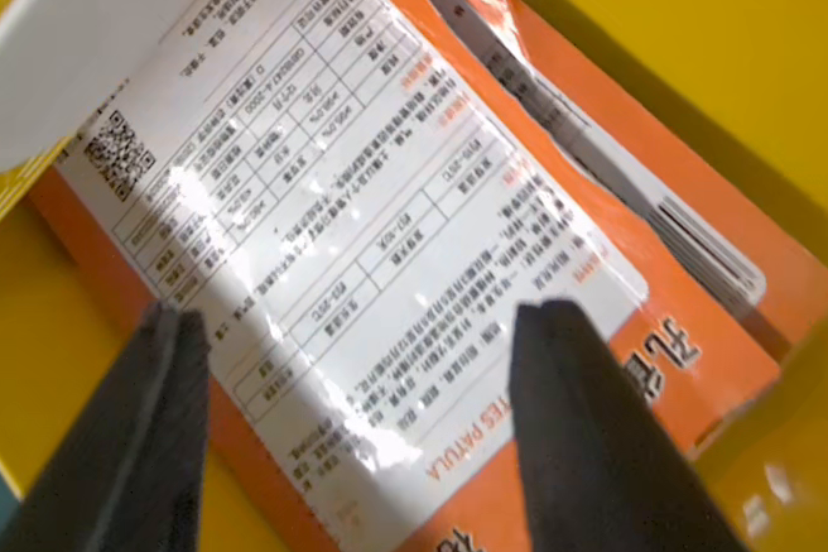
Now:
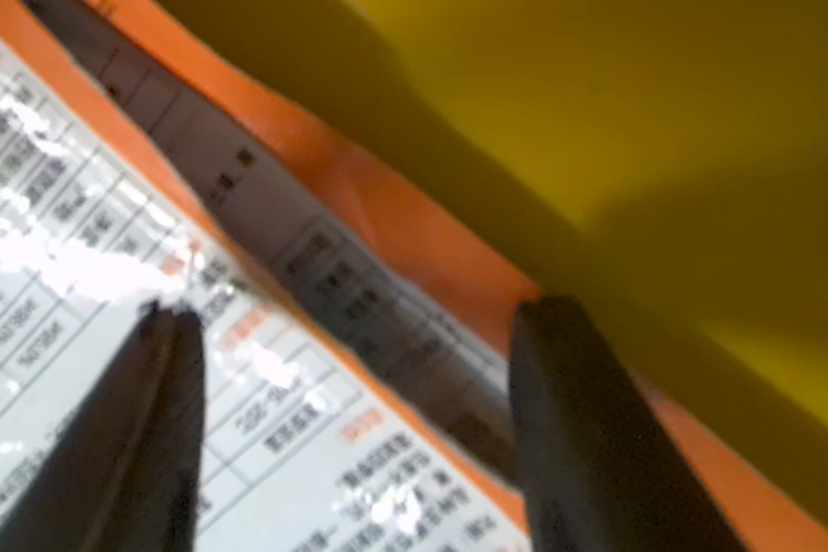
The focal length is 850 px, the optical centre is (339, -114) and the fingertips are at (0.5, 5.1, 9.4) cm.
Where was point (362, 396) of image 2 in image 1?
[517, 151]
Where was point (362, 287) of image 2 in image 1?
[519, 81]
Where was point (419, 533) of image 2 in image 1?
[546, 244]
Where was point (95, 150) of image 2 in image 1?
[382, 5]
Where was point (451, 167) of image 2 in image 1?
[563, 14]
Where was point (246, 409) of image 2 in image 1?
[449, 164]
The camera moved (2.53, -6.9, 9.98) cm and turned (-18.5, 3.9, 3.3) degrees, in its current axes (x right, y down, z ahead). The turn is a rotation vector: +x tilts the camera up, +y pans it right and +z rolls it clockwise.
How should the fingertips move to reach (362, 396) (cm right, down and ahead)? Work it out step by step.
Match in image 1: (517, 151)
Lens distortion: small
Without the rotation = (517, 151) rotated by (18.5, -3.9, -3.3) degrees = (457, -141)
Parallax in y = -141 - 396 = -537 px
Pixels from centre = -141 - (-114) = -27 px
Depth = (focal length * move down - pixels from centre * move ahead) / parallax = (850 * (-6.9) - (-27) * 9.98) / (-537) = (-5865 - (-269.46)) / (-537) = -5595.54 / (-537) = 10.4 cm
Right of the camera ~ 0.3 cm
Down from the camera ~ 5.8 cm
Offset = (right, down, depth) - fingertips = (0.3, 5.8, 10.4) - (0.5, 5.1, 9.4) = (-0.2, 0.7, 1.0) cm
Would closing now pinch that exact spot? maybe
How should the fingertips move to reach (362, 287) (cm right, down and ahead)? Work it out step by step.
Match in image 1: (519, 81)
Lens distortion: small
Without the rotation = (519, 81) rotated by (18.5, -3.9, -3.3) degrees = (459, -206)
Parallax in y = -206 - 287 = -493 px
Pixels from centre = -206 - (-114) = -92 px
Depth = (focal length * move down - pixels from centre * move ahead) / parallax = (850 * (-6.9) - (-92) * 9.98) / (-493) = (-5865 - (-918.16)) / (-493) = -4946.84 / (-493) = 10.0 cm
Right of the camera ~ 0.3 cm
Down from the camera ~ 4.4 cm
Offset = (right, down, depth) - fingertips = (0.3, 4.4, 10.0) - (0.5, 5.1, 9.4) = (-0.2, -0.7, 0.6) cm
Would closing now pinch that exact spot? maybe
